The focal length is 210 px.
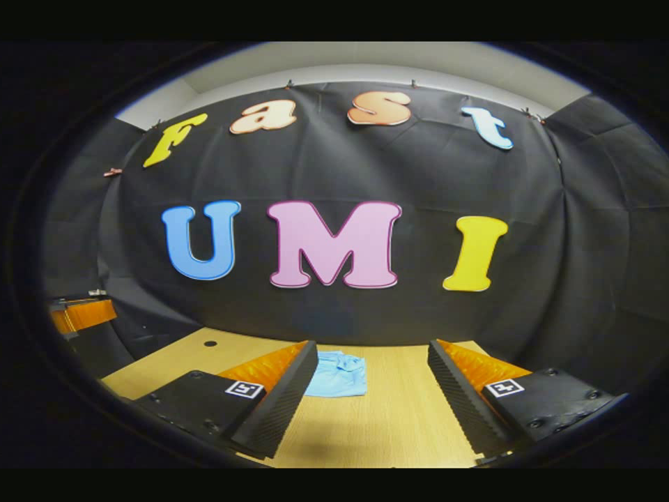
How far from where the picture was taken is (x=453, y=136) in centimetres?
47.6

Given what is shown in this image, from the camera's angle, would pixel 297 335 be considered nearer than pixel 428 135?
No

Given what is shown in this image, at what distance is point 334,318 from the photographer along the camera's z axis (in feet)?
2.144

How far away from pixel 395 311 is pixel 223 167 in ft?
2.621

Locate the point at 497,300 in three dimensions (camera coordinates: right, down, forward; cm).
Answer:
(59.0, 19.6, 57.6)

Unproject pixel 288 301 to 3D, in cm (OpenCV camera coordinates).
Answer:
(-15.4, 18.0, 65.5)

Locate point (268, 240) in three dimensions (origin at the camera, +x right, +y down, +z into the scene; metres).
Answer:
(-0.201, -0.037, 0.615)

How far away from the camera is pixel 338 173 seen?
547 millimetres

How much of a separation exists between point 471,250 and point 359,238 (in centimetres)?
35.3

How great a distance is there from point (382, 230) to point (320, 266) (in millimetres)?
212

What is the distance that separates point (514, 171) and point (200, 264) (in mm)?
1157

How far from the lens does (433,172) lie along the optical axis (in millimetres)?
516

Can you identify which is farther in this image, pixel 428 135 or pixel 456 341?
pixel 456 341

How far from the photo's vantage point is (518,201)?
48.8cm

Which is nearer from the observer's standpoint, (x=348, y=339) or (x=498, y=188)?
(x=498, y=188)

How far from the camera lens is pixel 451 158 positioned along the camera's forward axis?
1.626 feet

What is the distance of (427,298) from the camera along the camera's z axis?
0.604 m

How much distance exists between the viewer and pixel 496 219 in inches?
20.34

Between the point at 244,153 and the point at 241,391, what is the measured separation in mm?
720

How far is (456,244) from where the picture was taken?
1.822 feet

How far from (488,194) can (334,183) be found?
1.561ft
